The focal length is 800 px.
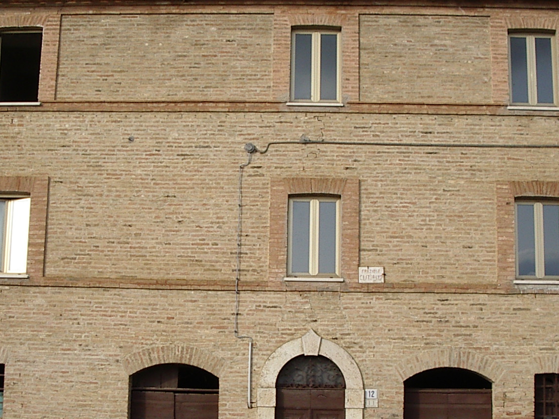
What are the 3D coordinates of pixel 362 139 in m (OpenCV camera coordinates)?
(1.42, -1.20, 13.87)

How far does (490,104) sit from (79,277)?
7.63m

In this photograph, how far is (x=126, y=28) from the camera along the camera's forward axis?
1434 centimetres

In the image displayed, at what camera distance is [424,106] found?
13956 millimetres

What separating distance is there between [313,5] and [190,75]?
8.28 feet

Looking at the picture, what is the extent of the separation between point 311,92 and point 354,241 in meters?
2.78

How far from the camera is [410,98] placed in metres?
14.0

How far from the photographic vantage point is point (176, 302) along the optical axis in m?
13.3

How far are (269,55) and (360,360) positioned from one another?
5502 mm

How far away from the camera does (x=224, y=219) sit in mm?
13591

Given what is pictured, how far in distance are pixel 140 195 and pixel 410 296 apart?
4870mm

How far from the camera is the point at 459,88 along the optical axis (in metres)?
14.1

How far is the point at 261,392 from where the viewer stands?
13.1 metres

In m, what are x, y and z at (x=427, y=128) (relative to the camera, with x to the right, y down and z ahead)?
(2.54, -1.39, 13.91)

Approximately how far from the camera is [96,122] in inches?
550

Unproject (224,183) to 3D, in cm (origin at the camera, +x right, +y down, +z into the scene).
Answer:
(-94, -45, 1369)

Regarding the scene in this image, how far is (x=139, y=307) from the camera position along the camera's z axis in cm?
1331

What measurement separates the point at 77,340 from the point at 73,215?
2.16 meters
